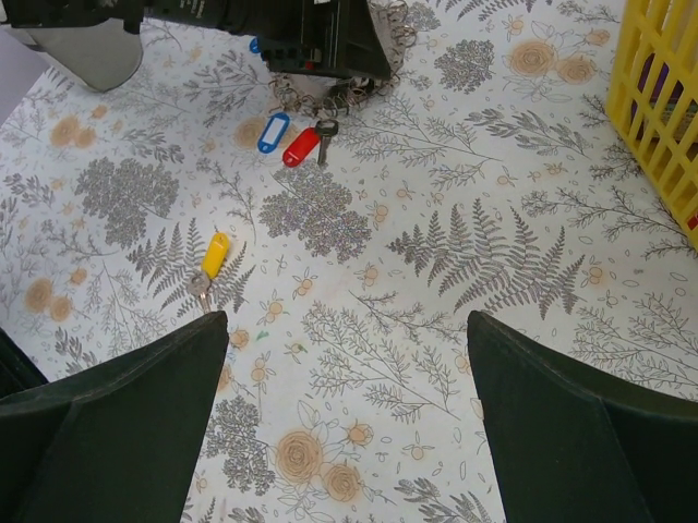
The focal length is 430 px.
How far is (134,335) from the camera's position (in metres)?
0.430

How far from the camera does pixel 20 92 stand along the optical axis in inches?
25.25

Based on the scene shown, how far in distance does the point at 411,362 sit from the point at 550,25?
1.115 feet

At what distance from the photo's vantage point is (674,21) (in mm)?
229

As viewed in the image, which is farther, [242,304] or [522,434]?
[242,304]

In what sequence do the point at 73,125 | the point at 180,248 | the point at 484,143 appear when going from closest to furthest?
the point at 484,143 < the point at 180,248 < the point at 73,125

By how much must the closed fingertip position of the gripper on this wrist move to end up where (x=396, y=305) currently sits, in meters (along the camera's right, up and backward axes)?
(0.041, -0.014, -0.215)

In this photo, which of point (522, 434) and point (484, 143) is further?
point (484, 143)

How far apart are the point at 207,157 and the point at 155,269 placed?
0.440ft

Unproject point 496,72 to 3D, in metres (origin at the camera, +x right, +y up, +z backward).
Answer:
(0.139, 0.183, -0.402)

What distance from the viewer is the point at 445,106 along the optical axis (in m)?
0.406

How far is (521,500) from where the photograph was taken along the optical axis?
0.332 ft

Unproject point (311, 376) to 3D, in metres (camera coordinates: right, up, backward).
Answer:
(-0.033, -0.094, -0.367)

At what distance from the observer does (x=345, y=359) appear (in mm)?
363

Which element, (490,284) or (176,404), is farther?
(490,284)

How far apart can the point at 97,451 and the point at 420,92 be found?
41.6cm

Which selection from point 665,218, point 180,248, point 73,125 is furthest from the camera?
point 73,125

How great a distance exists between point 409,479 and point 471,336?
22.7 centimetres

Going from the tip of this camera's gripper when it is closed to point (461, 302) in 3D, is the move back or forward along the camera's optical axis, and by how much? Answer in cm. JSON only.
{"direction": "forward", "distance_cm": 20.1}

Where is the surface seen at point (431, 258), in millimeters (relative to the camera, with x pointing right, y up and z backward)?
(70, 6, -367)

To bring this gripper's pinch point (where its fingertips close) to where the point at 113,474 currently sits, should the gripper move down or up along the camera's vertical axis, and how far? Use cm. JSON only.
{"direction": "down", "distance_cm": 2.0}

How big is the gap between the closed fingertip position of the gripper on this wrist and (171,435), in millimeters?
66

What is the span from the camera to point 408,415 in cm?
33.6

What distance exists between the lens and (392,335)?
0.358 metres

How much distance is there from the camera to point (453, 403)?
330 mm

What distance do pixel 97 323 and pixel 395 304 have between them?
31.6 cm

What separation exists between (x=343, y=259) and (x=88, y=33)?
1.319 ft
